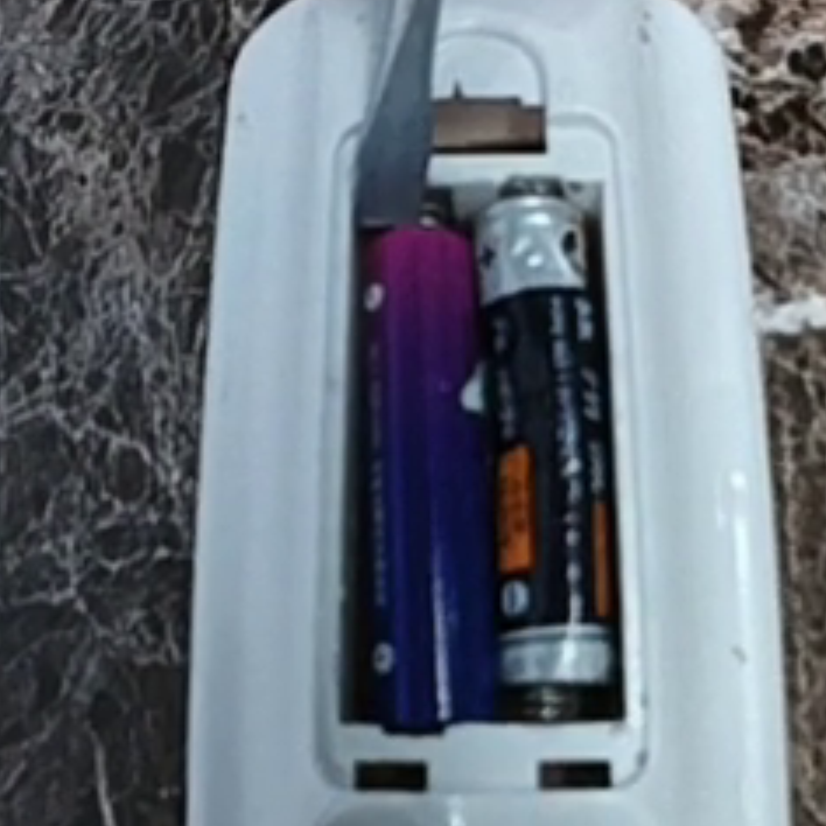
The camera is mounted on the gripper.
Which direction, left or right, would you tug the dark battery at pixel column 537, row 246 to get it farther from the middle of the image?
right
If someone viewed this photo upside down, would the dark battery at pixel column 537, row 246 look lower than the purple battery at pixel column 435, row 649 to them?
yes
